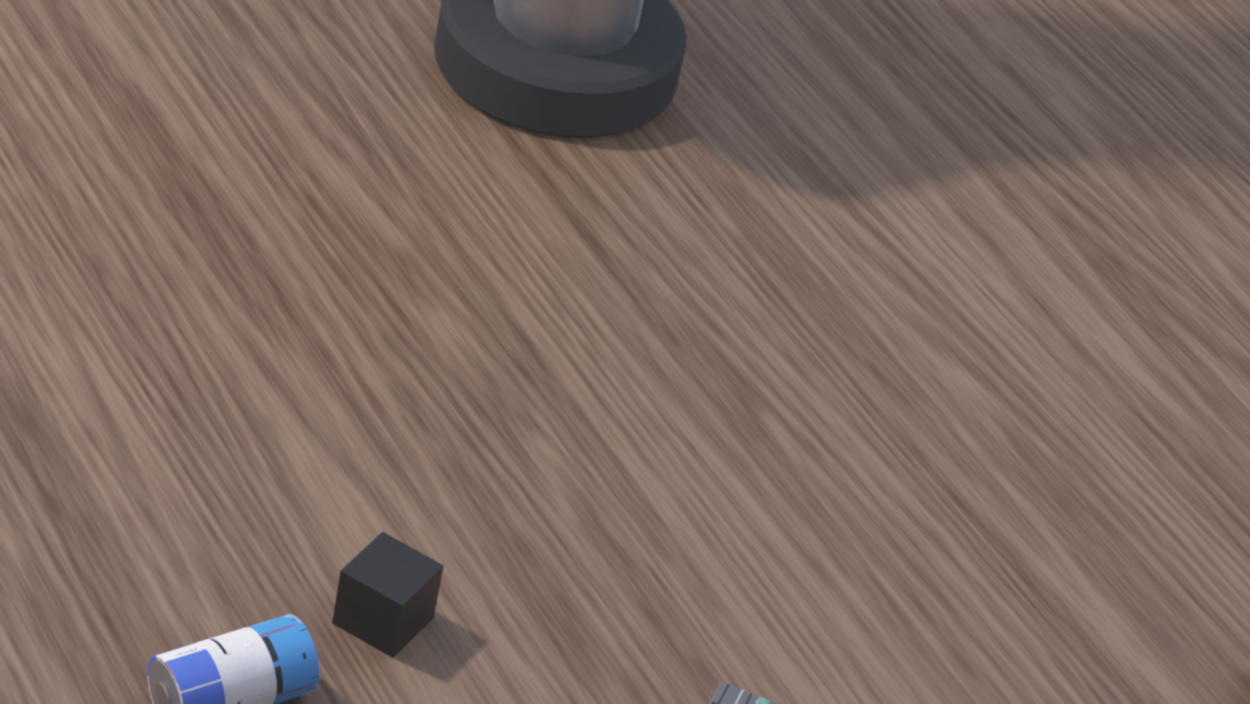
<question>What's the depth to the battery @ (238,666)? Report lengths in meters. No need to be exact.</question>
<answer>1.2</answer>
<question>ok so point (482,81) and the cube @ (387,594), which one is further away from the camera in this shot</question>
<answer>point (482,81)</answer>
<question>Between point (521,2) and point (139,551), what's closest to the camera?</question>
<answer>point (139,551)</answer>
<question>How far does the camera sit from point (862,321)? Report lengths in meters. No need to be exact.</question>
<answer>1.5</answer>
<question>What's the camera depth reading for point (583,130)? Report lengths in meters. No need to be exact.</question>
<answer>1.6</answer>
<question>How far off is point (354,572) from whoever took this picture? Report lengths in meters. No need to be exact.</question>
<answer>1.3</answer>
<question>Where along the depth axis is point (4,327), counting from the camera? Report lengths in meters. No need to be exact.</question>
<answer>1.4</answer>
